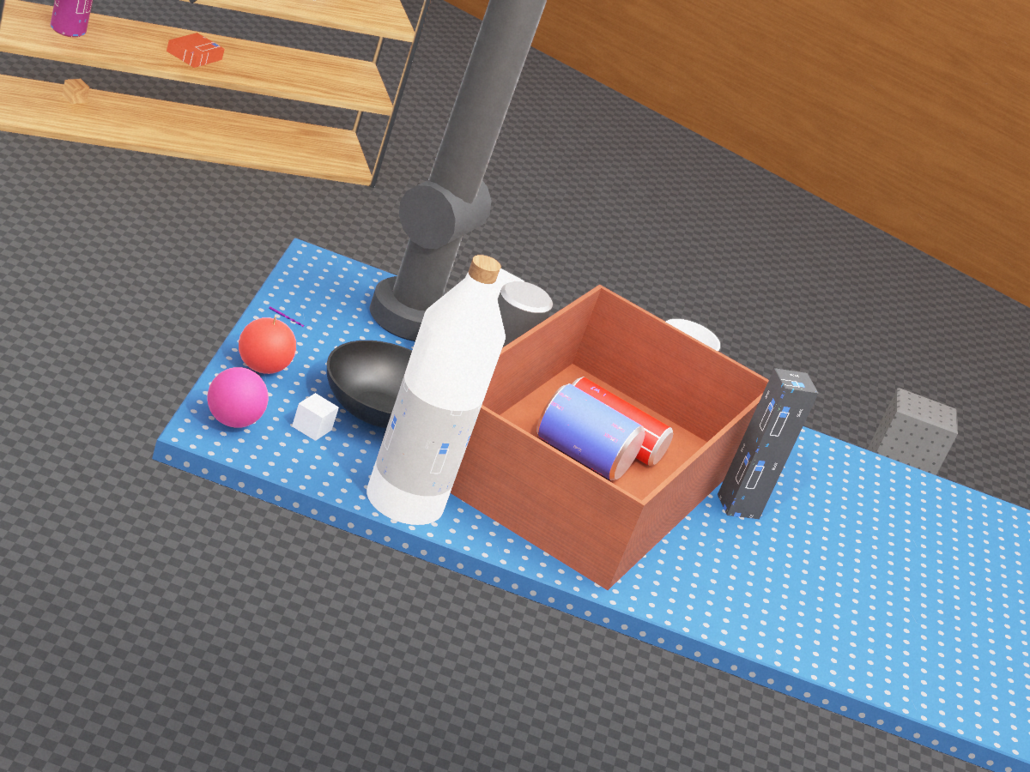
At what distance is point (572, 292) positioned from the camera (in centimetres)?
409.4

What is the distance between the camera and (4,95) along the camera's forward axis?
4.020 metres

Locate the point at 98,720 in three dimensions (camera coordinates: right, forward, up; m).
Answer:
(-0.577, 2.647, -0.463)

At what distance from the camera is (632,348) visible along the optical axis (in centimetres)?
241.0

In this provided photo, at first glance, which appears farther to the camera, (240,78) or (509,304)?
(240,78)

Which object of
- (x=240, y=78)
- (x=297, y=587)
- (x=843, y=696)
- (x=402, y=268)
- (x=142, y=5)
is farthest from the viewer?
(x=142, y=5)

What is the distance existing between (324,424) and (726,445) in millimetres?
474

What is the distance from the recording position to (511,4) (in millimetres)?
2173

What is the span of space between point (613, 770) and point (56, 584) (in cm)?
87.9

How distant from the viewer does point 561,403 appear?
224.5 centimetres

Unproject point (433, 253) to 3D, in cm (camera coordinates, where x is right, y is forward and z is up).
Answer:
(-10.0, 234.7, 16.3)

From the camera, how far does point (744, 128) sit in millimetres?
4960

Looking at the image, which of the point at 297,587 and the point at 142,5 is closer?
the point at 297,587

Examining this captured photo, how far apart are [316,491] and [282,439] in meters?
0.093

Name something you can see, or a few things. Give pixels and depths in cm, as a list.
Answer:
- can [590,431]: 222.9 cm
- box [767,443]: 222.9 cm

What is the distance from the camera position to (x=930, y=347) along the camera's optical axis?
14.432 ft

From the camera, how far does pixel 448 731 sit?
2.843 metres

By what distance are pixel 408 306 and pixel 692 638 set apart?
0.590m
